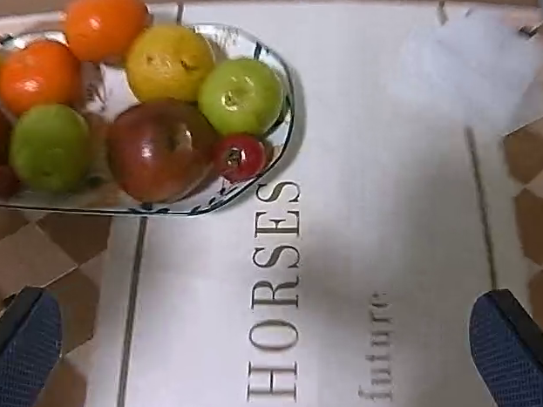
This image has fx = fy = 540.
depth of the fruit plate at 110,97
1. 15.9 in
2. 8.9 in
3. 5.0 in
1.
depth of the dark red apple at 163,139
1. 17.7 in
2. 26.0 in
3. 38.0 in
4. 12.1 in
4.
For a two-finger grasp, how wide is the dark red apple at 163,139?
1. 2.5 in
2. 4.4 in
1.
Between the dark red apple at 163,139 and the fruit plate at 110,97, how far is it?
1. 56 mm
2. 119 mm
2.
